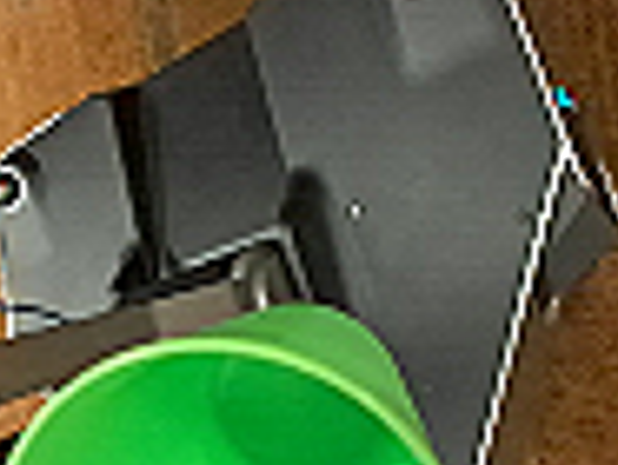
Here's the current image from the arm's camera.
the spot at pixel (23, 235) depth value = 73 centimetres
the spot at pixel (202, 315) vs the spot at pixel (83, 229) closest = The spot at pixel (202, 315)
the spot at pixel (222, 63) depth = 64 centimetres
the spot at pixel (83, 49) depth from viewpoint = 105 centimetres
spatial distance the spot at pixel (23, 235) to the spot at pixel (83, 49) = 46 centimetres
